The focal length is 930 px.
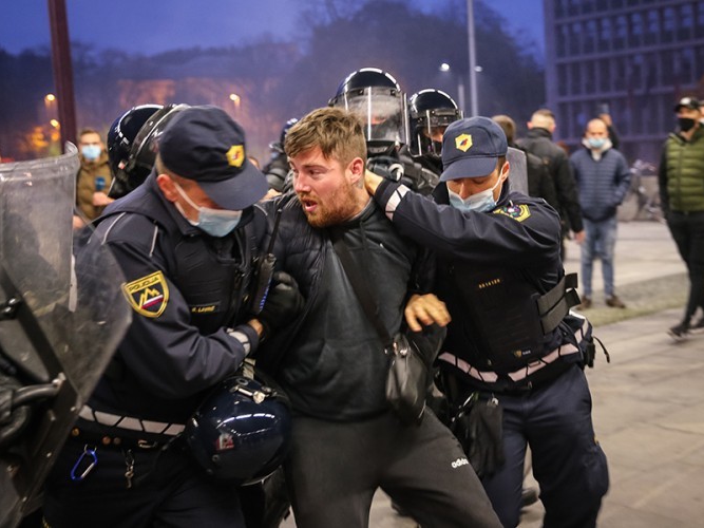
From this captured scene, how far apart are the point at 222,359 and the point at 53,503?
2.10 ft

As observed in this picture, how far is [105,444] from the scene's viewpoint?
2.45 meters

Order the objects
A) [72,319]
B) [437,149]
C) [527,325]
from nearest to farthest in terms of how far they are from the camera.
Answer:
[72,319] → [527,325] → [437,149]

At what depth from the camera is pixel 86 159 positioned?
769 cm

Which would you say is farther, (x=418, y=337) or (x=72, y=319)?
(x=418, y=337)

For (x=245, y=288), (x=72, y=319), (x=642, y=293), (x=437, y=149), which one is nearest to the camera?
(x=72, y=319)

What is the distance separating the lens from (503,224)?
2.94m

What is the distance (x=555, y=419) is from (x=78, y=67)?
958 inches

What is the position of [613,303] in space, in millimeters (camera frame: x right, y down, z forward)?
(2585, 391, 9166)

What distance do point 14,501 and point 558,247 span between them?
1862mm

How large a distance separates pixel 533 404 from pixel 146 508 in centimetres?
138

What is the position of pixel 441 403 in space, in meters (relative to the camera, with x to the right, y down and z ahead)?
(0.33, 0.52, 3.42)

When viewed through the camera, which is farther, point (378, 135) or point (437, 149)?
point (437, 149)

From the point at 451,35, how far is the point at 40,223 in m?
30.7

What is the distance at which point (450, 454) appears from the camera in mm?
2831

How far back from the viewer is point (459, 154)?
3078 mm

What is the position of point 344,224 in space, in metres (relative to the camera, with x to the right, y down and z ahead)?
(-0.02, -0.12, 2.82)

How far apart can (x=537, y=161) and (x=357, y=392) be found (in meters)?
5.16

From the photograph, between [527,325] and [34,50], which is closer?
[527,325]

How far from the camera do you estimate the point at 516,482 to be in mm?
3166

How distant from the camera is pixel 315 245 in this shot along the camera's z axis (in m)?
2.80

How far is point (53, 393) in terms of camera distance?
1858mm

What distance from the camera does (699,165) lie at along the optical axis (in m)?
7.94
